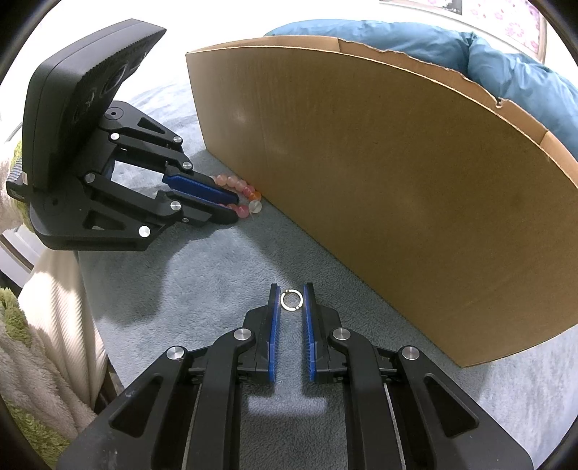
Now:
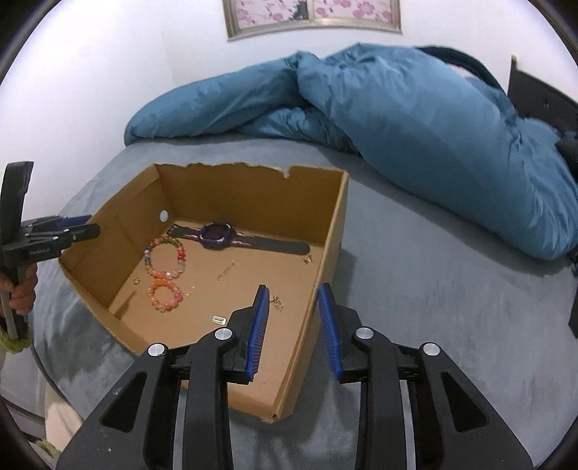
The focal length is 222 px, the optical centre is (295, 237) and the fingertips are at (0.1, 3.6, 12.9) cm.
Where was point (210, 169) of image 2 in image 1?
[415, 66]
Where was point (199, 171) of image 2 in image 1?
[399, 63]
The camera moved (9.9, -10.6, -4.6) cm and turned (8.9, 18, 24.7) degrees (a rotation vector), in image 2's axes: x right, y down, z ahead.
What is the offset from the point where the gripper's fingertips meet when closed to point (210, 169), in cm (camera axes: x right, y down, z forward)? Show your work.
In image 1: (415, 66)
Lens distortion: too large to triangulate
Depth: about 26.3 cm
Right of the camera: about -11.0 cm
Down from the camera: about -8.8 cm
From the fingertips = (right, down, depth) - fingertips = (-11.0, -8.8, 26.3) - (0.1, 3.6, 12.9) = (-11.1, -12.4, 13.4) cm
Would the fingertips close on that exact spot? no
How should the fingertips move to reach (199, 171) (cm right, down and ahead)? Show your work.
In image 1: (399, 63)
Lens distortion: too large to triangulate
Depth: about 27.0 cm
Right of the camera: about -12.9 cm
Down from the camera: about -8.9 cm
From the fingertips = (right, down, depth) - fingertips = (-12.9, -8.9, 27.0) - (0.1, 3.6, 12.9) = (-13.0, -12.5, 14.1) cm
Would the fingertips close on that exact spot? no
